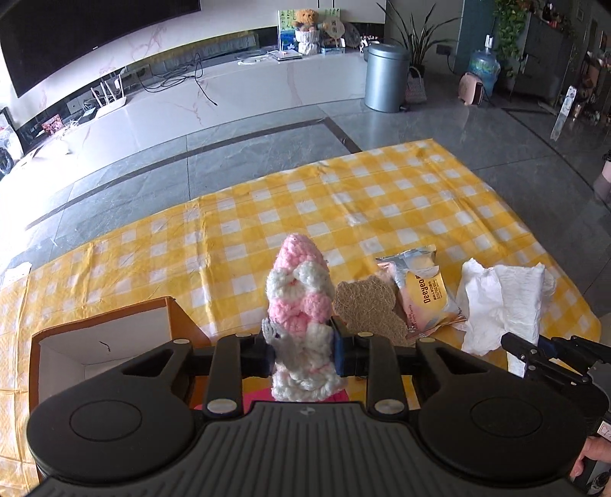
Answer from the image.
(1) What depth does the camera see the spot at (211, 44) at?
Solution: approx. 1.241 metres
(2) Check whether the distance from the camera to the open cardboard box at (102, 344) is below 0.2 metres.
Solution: no
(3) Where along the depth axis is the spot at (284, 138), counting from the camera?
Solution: approx. 1.295 metres
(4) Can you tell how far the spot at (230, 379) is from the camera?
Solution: approx. 0.071 metres
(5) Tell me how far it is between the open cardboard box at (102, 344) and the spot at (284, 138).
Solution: approx. 1.237 metres
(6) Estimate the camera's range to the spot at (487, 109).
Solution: approx. 1.614 metres
